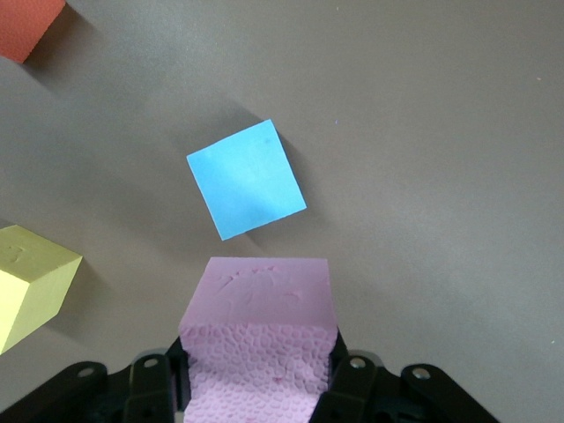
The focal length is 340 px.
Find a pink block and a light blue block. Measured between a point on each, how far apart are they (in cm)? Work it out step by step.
Pink block: pixel (259, 322), depth: about 12.4 cm
Light blue block: pixel (243, 175), depth: about 21.9 cm
Difference in the image plane: about 6.6 cm
Depth difference = 21.9 - 12.4 = 9.5 cm
Total distance = sqrt(difference in the image plane^2 + depth difference^2) = sqrt(6.6^2 + 9.5^2) = 11.6 cm
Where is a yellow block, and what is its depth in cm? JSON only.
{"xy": [38, 269], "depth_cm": 24.5}
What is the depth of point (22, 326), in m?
0.246
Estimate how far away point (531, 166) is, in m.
0.273
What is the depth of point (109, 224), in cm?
28.3
